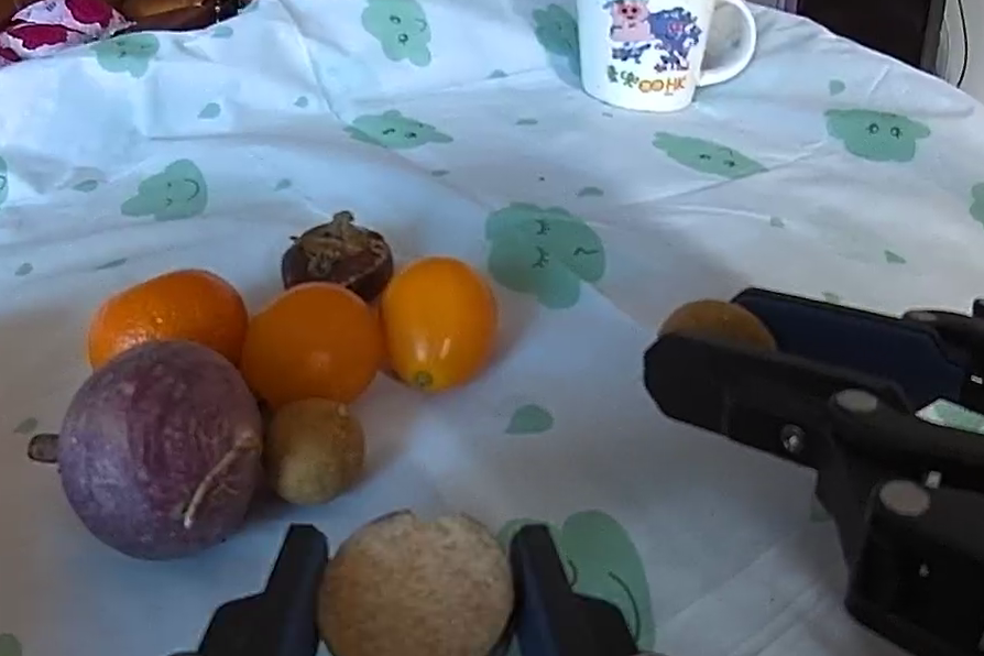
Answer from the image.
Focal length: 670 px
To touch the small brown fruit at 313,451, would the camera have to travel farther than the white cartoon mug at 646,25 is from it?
No
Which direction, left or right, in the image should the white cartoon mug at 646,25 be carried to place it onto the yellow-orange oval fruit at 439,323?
Left
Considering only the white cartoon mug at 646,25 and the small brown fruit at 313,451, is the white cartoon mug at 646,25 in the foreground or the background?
The background
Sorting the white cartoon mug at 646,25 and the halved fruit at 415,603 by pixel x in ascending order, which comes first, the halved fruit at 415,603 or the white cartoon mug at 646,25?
The halved fruit
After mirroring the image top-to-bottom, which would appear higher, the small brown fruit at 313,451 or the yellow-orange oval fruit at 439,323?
The small brown fruit
